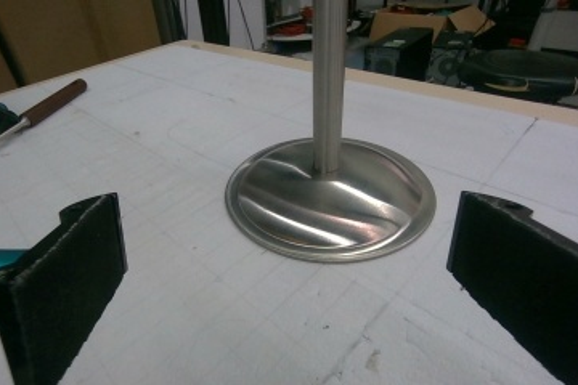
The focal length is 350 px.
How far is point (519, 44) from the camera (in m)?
2.100
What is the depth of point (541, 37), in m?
1.584
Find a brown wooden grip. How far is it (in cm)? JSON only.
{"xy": [63, 97], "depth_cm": 46.4}
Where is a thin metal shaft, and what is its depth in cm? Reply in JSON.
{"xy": [325, 48], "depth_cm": 20.3}
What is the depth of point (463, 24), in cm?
217.0
